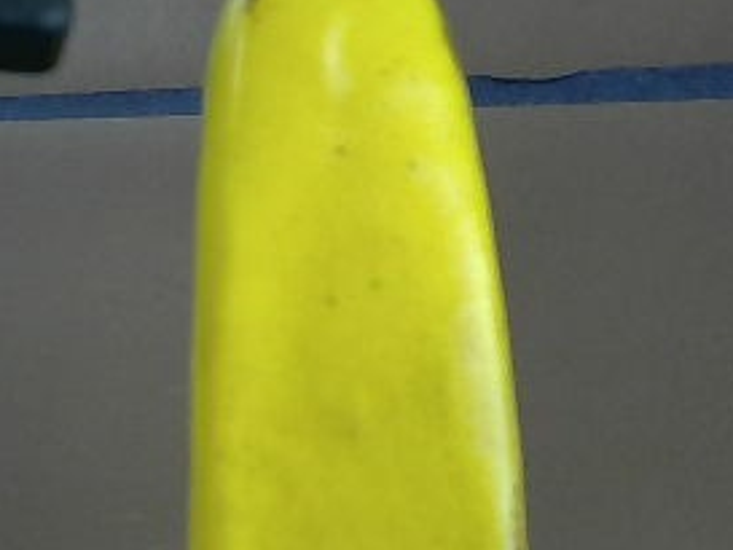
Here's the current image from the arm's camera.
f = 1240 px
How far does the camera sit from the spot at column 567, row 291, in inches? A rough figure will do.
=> About 13 in
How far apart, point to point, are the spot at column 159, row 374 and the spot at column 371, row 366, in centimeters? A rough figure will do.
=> About 29 cm
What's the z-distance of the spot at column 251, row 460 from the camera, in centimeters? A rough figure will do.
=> About 11 cm
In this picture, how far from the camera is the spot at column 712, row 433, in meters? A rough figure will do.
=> About 0.31 m
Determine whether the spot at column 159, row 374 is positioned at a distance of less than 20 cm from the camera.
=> No
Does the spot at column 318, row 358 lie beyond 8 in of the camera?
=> No
